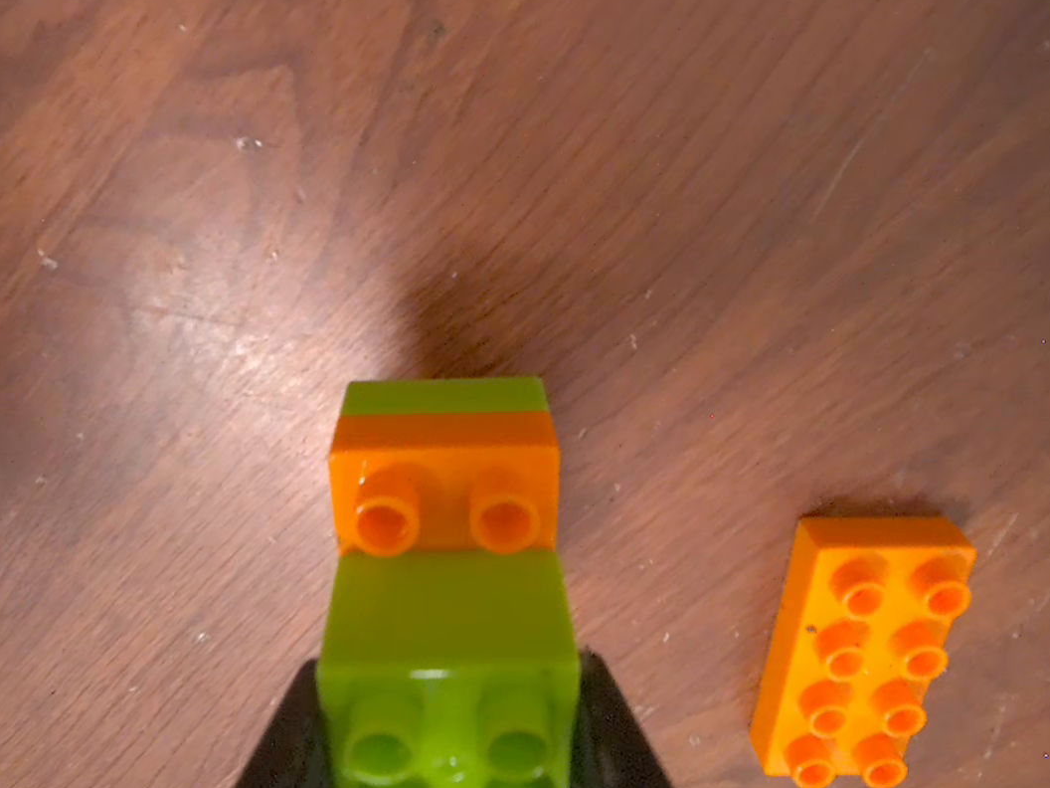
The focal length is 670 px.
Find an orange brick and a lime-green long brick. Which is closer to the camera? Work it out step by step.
Orange brick: at (880, 575), depth ≈ 13.1 cm
Lime-green long brick: at (448, 659), depth ≈ 8.1 cm
Depths: 8.1 < 13.1
Closer to the camera: lime-green long brick
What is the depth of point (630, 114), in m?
0.105
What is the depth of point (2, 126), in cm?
10.3
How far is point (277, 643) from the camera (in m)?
0.148
